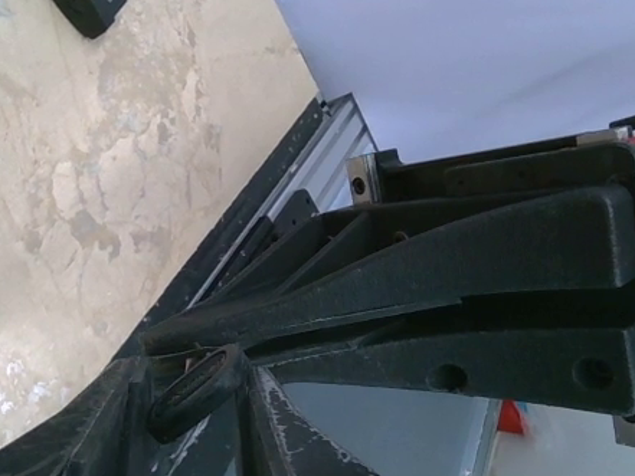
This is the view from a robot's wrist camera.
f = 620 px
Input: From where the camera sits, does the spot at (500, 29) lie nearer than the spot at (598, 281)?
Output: no
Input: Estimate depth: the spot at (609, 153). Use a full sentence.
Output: Measured from the camera, the spot at (609, 153) is 0.148 m away.
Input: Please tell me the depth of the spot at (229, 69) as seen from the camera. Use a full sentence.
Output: The depth of the spot at (229, 69) is 0.628 m.
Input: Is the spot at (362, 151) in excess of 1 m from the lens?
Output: no
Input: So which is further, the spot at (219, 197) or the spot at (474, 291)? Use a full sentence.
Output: When the spot at (219, 197) and the spot at (474, 291) are compared by camera distance, the farther is the spot at (219, 197).
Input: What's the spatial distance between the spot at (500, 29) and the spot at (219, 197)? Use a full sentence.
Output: The distance of the spot at (500, 29) from the spot at (219, 197) is about 0.361 m.
